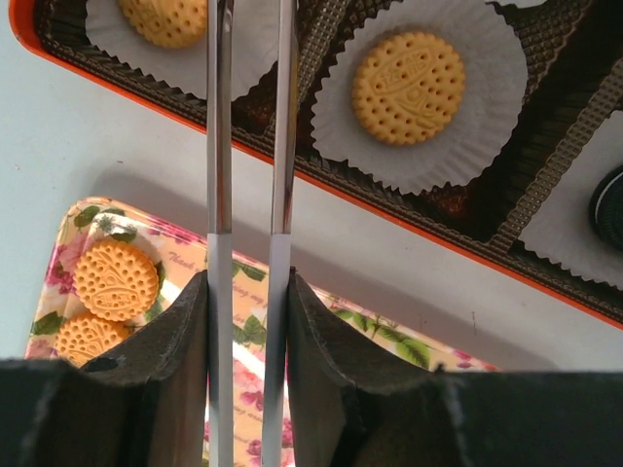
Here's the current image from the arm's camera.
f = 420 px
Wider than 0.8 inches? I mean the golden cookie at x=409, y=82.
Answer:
yes
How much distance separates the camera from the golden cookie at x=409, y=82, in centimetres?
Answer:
18.2 centimetres
